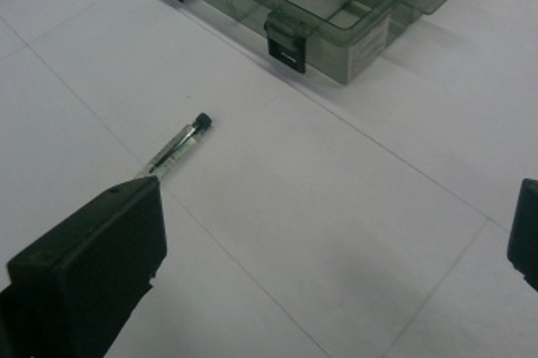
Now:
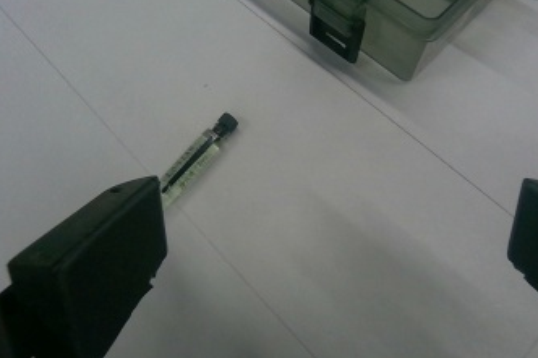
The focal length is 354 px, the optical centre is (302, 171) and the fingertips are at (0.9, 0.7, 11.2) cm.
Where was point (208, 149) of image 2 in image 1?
[187, 141]
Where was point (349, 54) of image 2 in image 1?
[298, 66]
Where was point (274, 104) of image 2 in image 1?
[242, 107]
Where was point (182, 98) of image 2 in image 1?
[169, 106]
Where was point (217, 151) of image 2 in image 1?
[195, 142]
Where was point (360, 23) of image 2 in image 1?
[301, 40]
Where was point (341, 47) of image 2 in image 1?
[292, 62]
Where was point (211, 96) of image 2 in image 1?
[192, 104]
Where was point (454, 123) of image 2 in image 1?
[384, 114]
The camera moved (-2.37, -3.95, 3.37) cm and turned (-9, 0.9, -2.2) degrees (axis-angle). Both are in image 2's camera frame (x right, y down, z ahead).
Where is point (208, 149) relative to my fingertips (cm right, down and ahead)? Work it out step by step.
In image 1: (187, 141)
Lens distortion: small
With the camera's turn undone = (187, 141) rotated by (9, -0.9, 2.2) degrees = (180, 79)
Disparity in y = 79 - 149 = -70 px
Pixels from centre = 79 - 171 = -92 px
Depth = (focal length × move down - pixels from centre × move ahead) / disparity = (354 × (-3.95) - (-92) × 3.37) / (-70) = (-1398.3 - (-310.04)) / (-70) = -1088.26 / (-70) = 15.5 cm
Right of the camera = (x - centre x) × depth / focal length = (208 - 302) × 15.5 / 354 = -4.1 cm
Down from the camera = (y - centre y) × depth / focal length = (149 - 171) × 15.5 / 354 = -1.0 cm
From the fingertips = (right, down, depth) - fingertips = (-4.1, -1.0, 15.5) - (0.9, 0.7, 11.2) = (-5.0, -1.7, 4.3) cm
Is that point where the fingertips would close? no
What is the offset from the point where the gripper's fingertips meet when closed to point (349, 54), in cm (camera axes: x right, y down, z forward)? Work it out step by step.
In image 1: (298, 66)
Lens distortion: small
With the camera's turn undone = (298, 66) rotated by (9, -0.9, 2.2) degrees = (297, 2)
Disparity in x = 297 - 349 = -52 px
Pixels from centre = 297 - 302 = -5 px
Depth = (focal length × move right - pixels from centre × move ahead) / disparity = (354 × (-2.37) - (-5) × 3.37) / (-52) = (-838.98 - (-16.85)) / (-52) = -822.13 / (-52) = 15.8 cm
Right of the camera = (x - centre x) × depth / focal length = (349 - 302) × 15.8 / 354 = 2.1 cm
Down from the camera = (y - centre y) × depth / focal length = (54 - 171) × 15.8 / 354 = -5.2 cm
From the fingertips = (right, down, depth) - fingertips = (2.1, -5.2, 15.8) - (0.9, 0.7, 11.2) = (1.2, -5.9, 4.6) cm
Is that point where the fingertips would close? no
